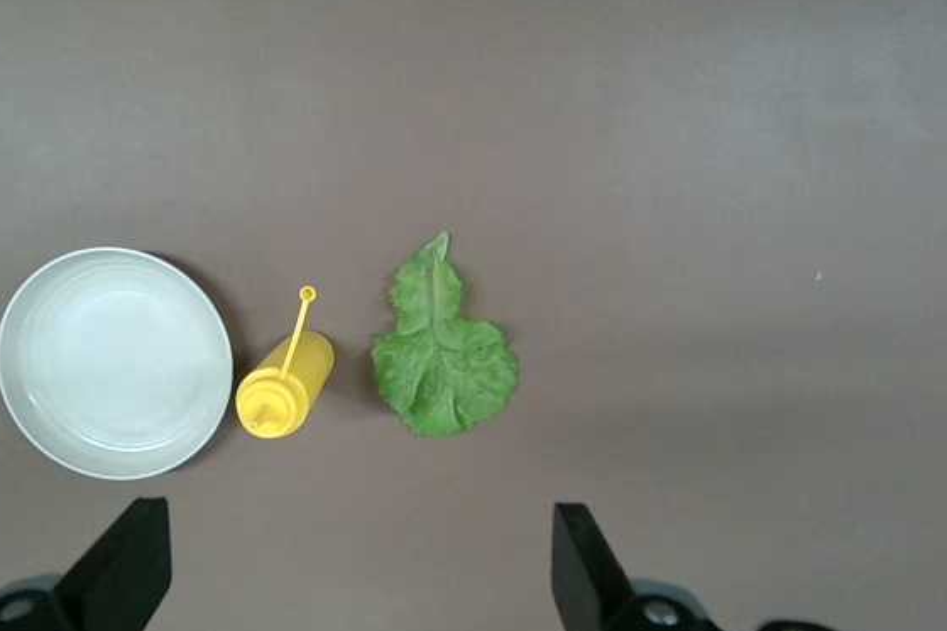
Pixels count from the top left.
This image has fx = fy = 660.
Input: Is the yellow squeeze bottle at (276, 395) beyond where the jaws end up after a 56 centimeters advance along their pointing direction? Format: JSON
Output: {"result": false}
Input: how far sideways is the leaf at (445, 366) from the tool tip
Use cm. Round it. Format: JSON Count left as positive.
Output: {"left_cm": -4}
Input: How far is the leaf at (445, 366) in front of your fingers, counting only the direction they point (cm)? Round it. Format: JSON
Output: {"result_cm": 38}
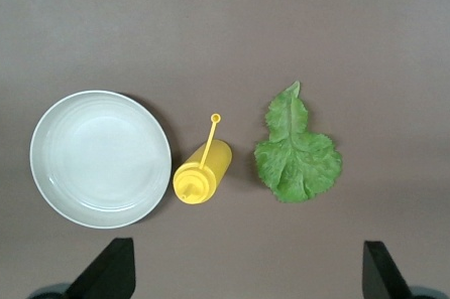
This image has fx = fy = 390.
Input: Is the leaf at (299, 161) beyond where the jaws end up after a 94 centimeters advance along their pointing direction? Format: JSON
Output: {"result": false}
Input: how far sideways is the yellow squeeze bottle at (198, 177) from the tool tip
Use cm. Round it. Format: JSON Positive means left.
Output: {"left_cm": 7}
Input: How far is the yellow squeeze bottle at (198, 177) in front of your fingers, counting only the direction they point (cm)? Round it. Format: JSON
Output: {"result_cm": 24}
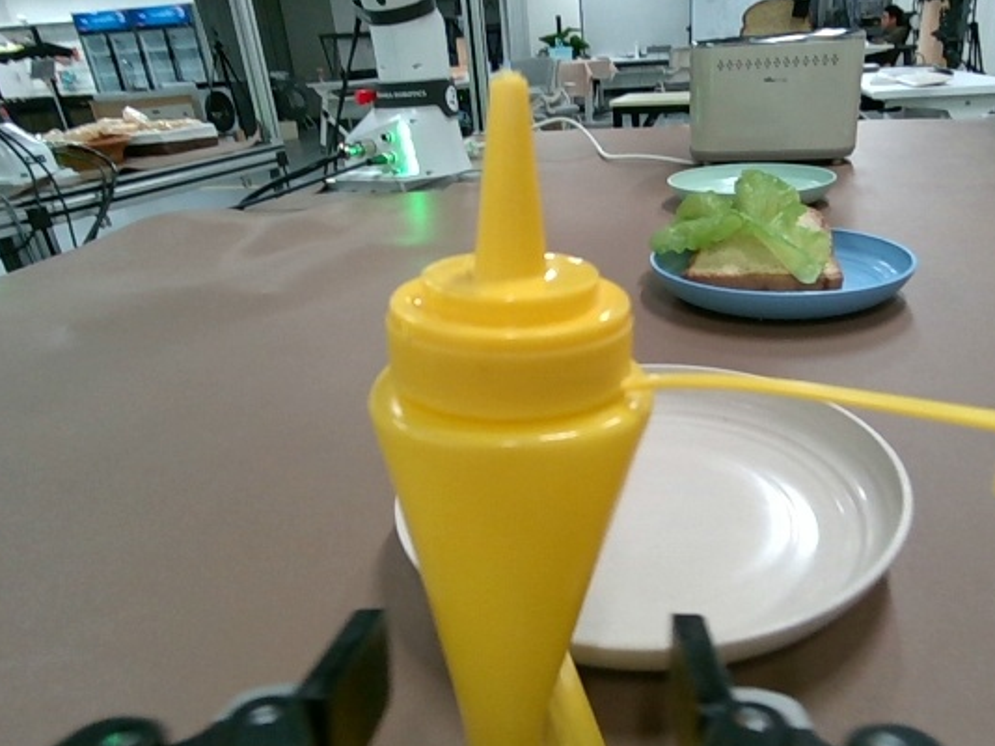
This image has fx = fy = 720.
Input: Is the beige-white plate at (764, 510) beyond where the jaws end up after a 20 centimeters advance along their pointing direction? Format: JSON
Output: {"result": false}
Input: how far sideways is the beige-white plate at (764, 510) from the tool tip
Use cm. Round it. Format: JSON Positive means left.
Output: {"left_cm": -9}
